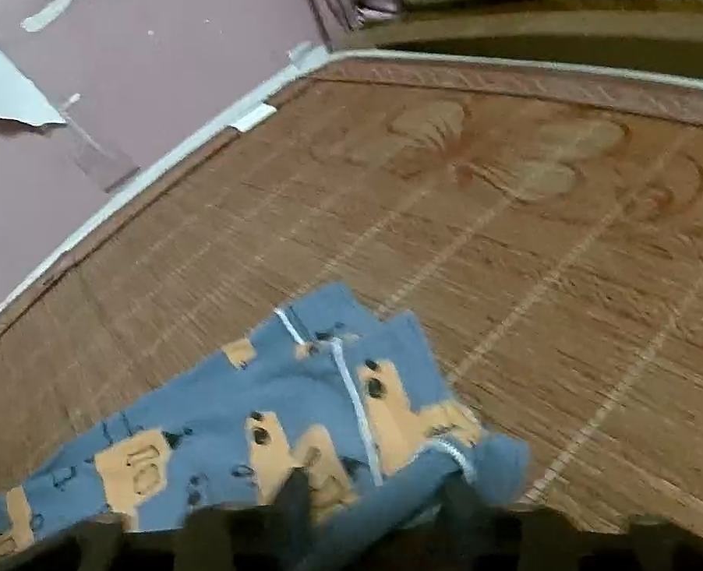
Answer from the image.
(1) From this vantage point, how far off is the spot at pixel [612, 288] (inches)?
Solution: It's 8.6in away.
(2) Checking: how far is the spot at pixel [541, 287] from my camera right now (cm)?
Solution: Approximately 23.7cm.
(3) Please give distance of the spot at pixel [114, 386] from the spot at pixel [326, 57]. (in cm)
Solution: Around 44.2cm, point to point.
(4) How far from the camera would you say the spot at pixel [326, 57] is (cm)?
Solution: The depth is 61.3cm.
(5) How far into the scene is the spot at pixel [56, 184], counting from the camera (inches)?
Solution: 21.2in from the camera.
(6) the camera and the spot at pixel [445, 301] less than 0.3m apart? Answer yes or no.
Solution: yes
